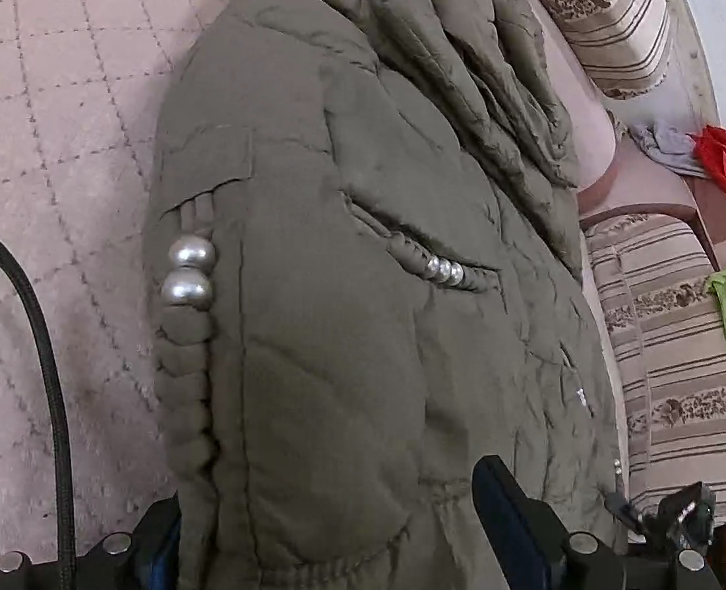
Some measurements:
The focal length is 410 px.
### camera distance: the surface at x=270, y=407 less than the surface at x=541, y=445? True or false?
true

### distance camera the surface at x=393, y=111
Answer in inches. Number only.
7.6

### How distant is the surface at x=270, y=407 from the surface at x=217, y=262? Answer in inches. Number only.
1.4

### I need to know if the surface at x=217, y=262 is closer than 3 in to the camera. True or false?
false

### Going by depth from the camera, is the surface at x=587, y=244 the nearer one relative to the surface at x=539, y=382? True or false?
false

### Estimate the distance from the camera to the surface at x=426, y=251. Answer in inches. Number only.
6.7

